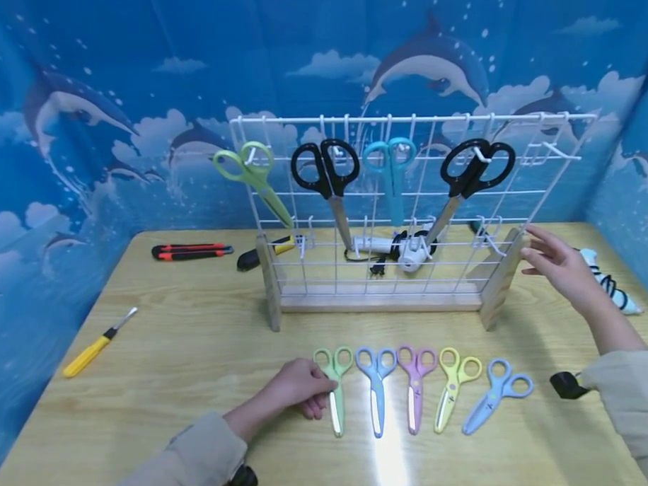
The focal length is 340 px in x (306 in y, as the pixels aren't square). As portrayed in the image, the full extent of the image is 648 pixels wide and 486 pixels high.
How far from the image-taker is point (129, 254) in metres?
0.702

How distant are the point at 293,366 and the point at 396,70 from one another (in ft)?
1.635

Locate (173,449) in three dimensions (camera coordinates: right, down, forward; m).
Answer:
(-0.161, 0.244, 0.362)

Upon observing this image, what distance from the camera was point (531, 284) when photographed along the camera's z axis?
616 millimetres

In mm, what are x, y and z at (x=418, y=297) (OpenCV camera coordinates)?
(161, 103, 570)

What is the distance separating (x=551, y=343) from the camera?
0.524m

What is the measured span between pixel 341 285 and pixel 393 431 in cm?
24.8

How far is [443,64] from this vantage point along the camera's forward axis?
500mm

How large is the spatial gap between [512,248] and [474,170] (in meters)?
0.178

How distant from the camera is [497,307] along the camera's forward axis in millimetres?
517

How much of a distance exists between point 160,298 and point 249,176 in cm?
38.9

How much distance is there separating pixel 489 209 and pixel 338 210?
1.510ft

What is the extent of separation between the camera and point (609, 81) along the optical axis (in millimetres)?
518

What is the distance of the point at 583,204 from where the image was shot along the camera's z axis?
0.722 metres

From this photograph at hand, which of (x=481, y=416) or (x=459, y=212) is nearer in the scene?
(x=481, y=416)

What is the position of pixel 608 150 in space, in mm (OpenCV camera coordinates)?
(535, -192, 618)

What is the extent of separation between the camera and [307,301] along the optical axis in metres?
0.581

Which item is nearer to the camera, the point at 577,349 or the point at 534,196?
the point at 577,349

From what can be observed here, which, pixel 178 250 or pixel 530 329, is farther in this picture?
pixel 178 250

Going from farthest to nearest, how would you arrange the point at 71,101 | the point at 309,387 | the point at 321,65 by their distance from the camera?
the point at 71,101 → the point at 321,65 → the point at 309,387

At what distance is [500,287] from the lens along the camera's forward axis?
1.636 feet

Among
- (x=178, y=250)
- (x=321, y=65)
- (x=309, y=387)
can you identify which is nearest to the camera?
(x=309, y=387)

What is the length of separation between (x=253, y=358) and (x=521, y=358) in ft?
1.357
